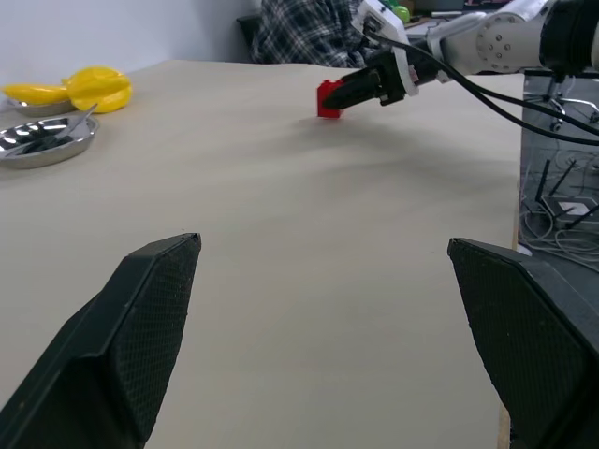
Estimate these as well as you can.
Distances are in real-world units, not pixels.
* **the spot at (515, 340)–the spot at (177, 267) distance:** 7 centimeters
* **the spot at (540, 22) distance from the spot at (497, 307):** 36 centimeters
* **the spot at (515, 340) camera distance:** 7 centimeters
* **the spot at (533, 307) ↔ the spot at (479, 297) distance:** 2 centimeters
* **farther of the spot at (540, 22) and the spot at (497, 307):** the spot at (540, 22)
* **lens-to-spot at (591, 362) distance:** 6 centimeters
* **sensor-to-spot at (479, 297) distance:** 9 centimeters
